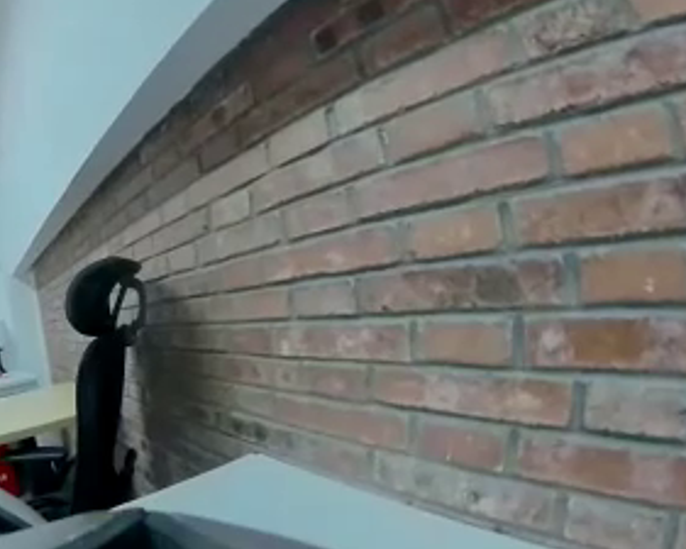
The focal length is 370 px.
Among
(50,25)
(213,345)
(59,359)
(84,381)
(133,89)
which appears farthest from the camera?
(59,359)

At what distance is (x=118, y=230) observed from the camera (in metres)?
0.91

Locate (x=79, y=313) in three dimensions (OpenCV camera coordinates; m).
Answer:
(-0.464, 0.060, 0.548)

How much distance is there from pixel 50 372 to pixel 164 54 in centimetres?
206.7

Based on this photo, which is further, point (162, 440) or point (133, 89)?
point (162, 440)

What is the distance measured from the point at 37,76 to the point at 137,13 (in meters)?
0.77

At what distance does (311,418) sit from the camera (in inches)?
21.96

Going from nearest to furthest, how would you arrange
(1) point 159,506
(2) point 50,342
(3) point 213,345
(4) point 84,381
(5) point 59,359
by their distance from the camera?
(1) point 159,506, (4) point 84,381, (3) point 213,345, (5) point 59,359, (2) point 50,342

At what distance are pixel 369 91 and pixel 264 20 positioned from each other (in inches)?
9.08

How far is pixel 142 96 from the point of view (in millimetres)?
563

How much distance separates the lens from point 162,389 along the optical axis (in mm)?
820

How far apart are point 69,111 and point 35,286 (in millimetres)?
1565

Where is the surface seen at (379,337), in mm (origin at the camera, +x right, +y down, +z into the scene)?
(48, 79, 495)

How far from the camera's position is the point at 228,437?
0.67m

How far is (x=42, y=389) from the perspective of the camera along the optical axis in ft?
3.80

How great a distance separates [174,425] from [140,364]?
21.9 centimetres

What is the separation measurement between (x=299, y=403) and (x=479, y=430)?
0.881 ft

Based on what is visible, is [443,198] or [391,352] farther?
[391,352]

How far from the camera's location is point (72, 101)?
2.345ft

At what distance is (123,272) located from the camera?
0.65 meters

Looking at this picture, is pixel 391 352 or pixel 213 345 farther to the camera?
pixel 213 345

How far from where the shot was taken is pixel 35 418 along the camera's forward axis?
81.9cm

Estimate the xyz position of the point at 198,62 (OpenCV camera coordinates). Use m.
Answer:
(-0.195, -0.346, 0.537)
